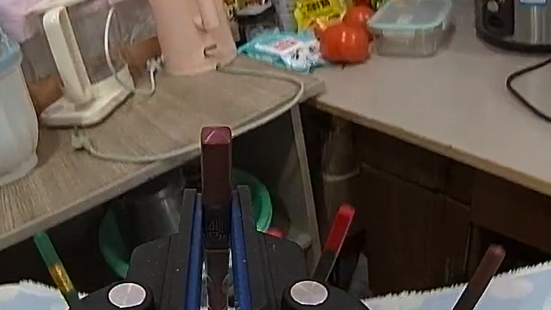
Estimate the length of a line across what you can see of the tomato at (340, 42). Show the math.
Physical size ≈ 9.1 cm
Edges: (320, 42), (369, 42)
Size in pixels = 369 − 320 = 49 px
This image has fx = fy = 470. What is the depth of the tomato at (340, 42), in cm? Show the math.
Depth = focal length × physical size / size in pixels = 470 × 9.1 / 49 = 87.3 cm
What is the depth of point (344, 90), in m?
0.746
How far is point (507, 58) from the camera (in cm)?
69.5
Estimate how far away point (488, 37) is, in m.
0.750
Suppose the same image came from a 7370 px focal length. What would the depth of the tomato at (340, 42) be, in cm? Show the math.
Depth = focal length × physical size / size in pixels = 7370 × 9.1 / 49 = 1368.7 cm
